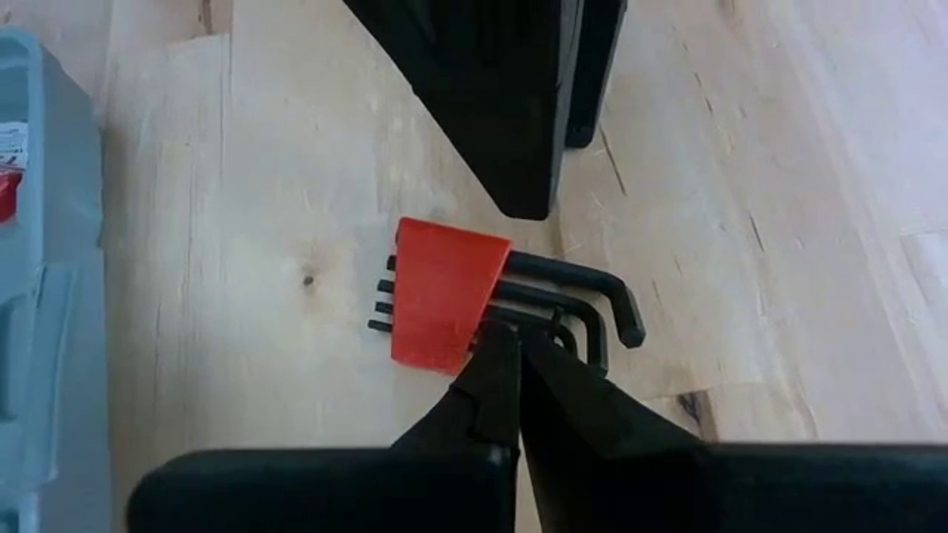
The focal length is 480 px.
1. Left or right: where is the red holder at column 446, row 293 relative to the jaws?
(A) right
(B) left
(B) left
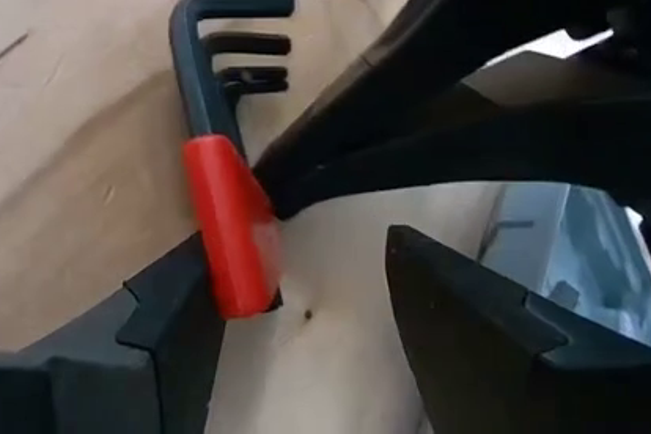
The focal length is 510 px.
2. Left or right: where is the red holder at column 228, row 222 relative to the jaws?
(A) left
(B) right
(A) left
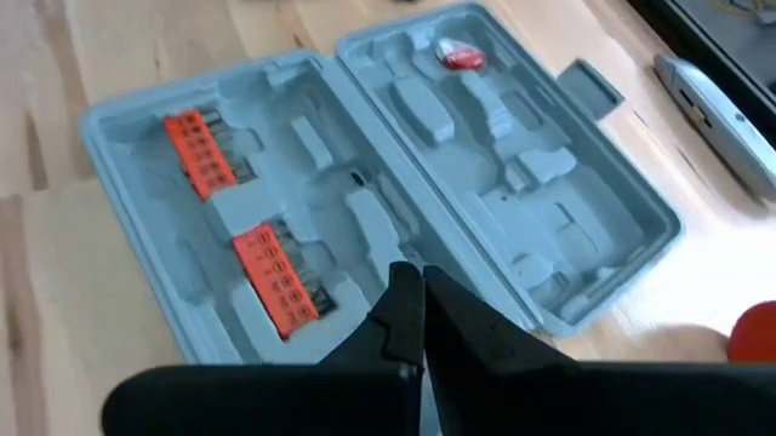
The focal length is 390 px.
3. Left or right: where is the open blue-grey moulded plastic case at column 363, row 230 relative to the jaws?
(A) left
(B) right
(A) left
